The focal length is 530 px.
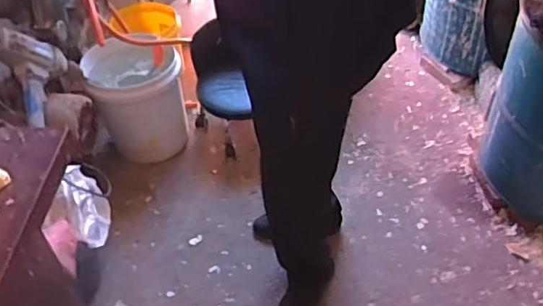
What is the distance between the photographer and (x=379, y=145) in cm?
201.3

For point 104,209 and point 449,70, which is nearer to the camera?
point 104,209

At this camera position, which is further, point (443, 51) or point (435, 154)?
point (443, 51)

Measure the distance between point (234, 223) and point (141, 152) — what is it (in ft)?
1.580

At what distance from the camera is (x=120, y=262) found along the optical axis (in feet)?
5.603

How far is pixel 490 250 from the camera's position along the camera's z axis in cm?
165.1

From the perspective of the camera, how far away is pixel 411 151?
2.004 metres

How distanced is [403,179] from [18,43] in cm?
125.6

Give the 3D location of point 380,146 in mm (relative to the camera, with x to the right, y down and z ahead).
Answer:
(419, -25, 2009)

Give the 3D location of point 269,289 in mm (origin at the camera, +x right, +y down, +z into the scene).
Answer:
(0, 412, 1624)

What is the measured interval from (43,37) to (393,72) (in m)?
1.387

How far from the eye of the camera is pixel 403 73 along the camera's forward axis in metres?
2.327

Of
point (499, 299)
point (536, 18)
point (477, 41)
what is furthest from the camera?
point (477, 41)

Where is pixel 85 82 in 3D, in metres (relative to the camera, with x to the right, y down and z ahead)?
(-0.598, -0.230, 1.846)

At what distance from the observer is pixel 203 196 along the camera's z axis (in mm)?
1906

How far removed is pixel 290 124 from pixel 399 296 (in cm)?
77.8

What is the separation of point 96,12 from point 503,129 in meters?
1.302

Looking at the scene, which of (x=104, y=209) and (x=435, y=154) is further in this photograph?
(x=435, y=154)

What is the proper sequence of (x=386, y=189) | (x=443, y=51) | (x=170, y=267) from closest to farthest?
(x=170, y=267) < (x=386, y=189) < (x=443, y=51)

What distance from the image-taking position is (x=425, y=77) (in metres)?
2.297

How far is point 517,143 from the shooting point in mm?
1606

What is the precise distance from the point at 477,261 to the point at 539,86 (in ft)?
1.920

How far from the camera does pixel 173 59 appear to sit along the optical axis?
184.8 centimetres
